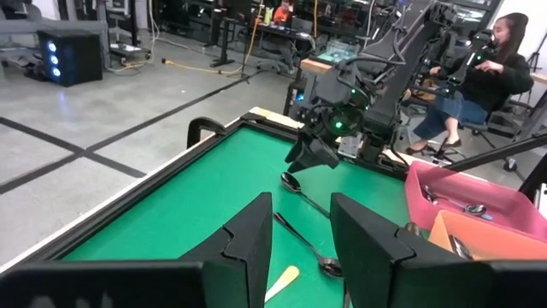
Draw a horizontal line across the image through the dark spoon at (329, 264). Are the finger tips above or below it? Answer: above
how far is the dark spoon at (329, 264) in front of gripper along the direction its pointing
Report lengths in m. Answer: 0.239 metres
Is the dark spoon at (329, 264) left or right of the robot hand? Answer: right
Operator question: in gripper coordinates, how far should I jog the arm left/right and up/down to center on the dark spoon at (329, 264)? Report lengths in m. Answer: right 0.069 metres, down 0.240 metres
